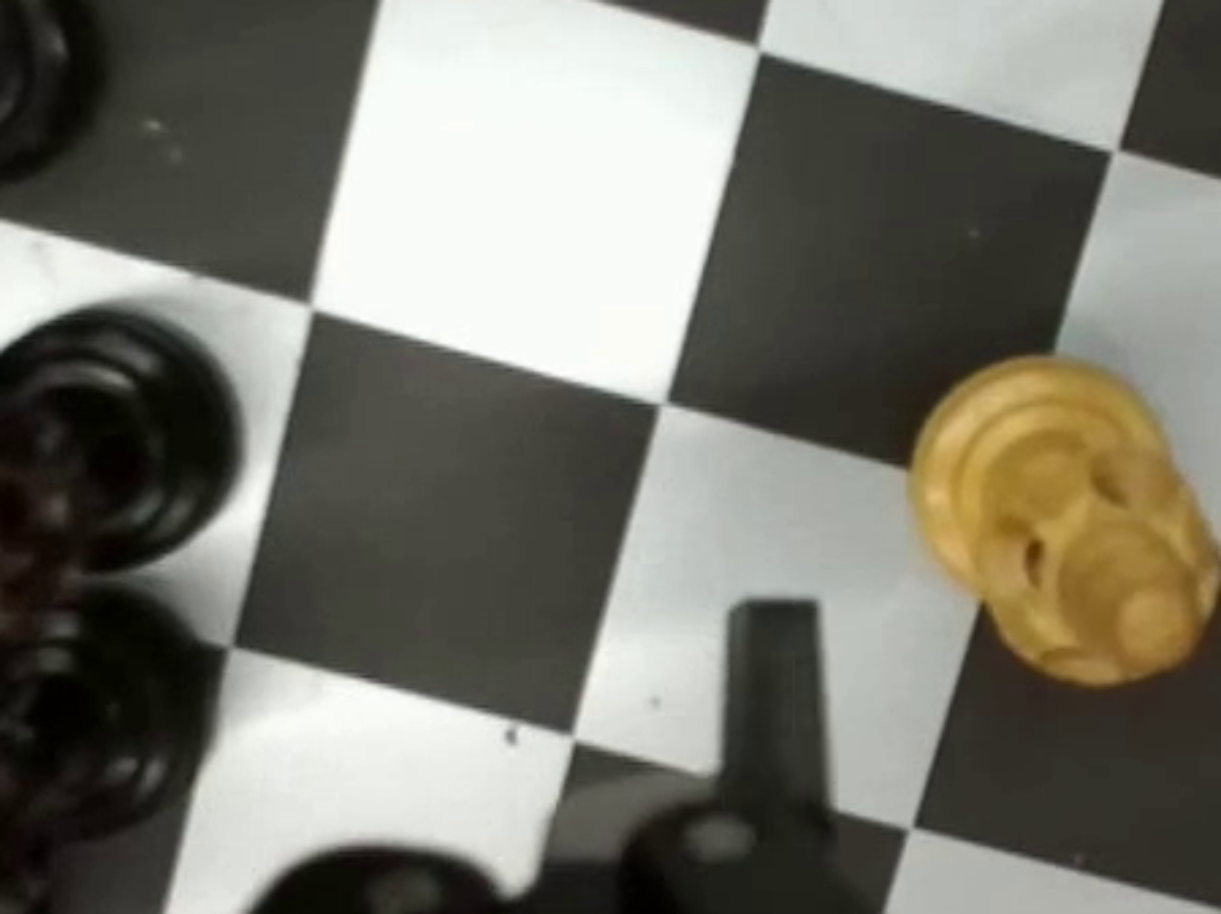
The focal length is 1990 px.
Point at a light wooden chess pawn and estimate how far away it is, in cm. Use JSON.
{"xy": [1054, 503], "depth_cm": 18.0}
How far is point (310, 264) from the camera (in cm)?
21.4
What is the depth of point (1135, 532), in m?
0.171
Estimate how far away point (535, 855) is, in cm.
22.7
